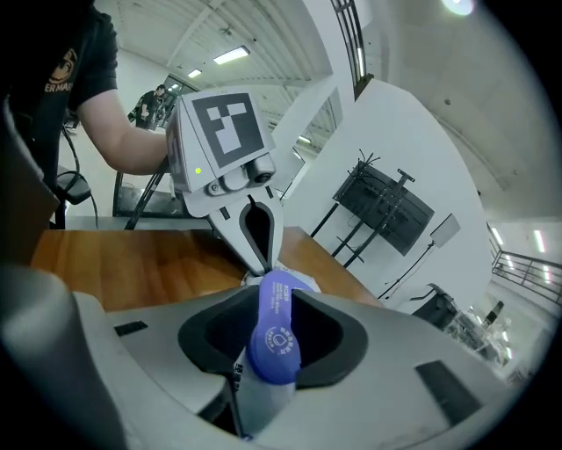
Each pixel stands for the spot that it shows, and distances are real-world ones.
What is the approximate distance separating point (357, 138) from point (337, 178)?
29.83 inches

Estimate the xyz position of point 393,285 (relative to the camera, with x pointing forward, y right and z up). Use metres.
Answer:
(1.306, 1.504, -0.809)

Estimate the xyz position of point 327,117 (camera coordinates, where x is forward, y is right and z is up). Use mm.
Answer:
(2261, 1047, 2230)

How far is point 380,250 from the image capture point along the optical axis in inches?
64.02

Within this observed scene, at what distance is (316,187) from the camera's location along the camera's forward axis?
2.08m

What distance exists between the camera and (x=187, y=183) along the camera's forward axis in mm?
78

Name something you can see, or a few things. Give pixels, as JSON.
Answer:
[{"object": "lid", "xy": [272, 330]}]

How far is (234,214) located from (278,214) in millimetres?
58

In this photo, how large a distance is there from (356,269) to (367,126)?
2275 millimetres

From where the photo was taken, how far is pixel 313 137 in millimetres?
3466

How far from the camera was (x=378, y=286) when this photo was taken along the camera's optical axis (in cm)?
162.7

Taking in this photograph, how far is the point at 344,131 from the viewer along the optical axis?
5.890 feet

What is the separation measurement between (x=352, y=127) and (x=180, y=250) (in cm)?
262.1

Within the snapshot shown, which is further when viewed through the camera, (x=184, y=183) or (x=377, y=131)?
(x=377, y=131)

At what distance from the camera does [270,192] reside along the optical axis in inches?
6.32

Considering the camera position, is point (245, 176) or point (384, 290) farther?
point (384, 290)

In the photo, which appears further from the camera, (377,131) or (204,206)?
(377,131)

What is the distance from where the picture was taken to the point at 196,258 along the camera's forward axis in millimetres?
155
